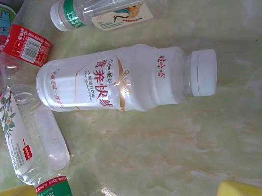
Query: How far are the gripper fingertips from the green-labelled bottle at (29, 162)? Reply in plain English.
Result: Measured at the fingertips, my distance to the green-labelled bottle at (29, 162) is 0.180 meters.
